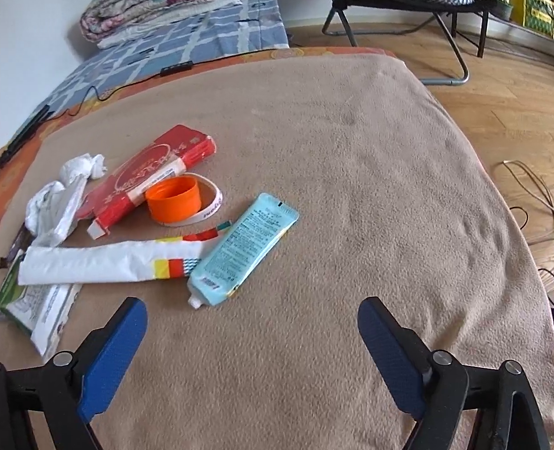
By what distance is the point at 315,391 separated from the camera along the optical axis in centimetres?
15.4

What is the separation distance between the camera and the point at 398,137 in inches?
10.78

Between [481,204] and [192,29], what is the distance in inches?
37.96

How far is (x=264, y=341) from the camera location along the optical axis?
0.577 feet

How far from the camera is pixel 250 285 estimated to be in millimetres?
200

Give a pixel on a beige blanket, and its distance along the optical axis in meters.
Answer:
(328, 173), 0.252 meters

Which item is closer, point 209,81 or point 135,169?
point 135,169

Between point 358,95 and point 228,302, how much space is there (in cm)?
28.8

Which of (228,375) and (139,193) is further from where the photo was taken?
(139,193)

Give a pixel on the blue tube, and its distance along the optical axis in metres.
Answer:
(245, 247), 0.206 metres

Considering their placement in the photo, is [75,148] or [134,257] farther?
[75,148]

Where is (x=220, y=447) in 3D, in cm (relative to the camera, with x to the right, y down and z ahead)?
(-3.2, 14.3, 13.7)

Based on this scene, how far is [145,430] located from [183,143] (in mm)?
258

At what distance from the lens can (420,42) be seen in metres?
1.142

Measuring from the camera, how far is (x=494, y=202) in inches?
8.39

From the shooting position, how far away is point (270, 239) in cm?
21.2

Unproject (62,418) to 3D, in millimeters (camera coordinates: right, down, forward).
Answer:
(-50, 47, 41)

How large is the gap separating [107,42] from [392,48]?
1.361m

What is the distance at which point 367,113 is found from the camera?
0.983ft

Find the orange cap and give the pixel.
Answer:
[174, 196]
